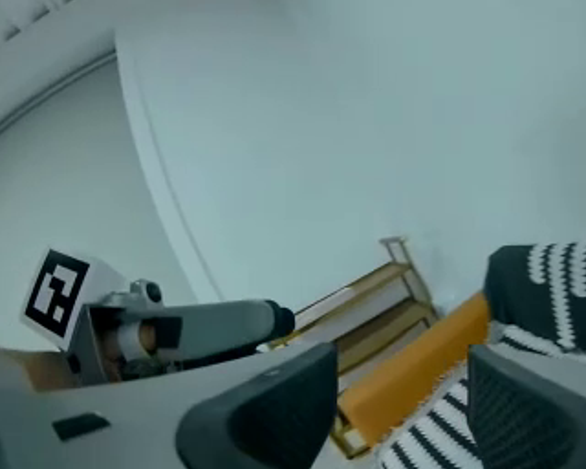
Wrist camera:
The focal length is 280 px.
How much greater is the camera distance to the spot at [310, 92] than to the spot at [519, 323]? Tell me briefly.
0.82 m, approximately.
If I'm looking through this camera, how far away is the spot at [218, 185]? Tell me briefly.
1.42 m, roughly.
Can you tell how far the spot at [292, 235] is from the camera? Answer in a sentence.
The spot at [292, 235] sits about 1.41 m away.
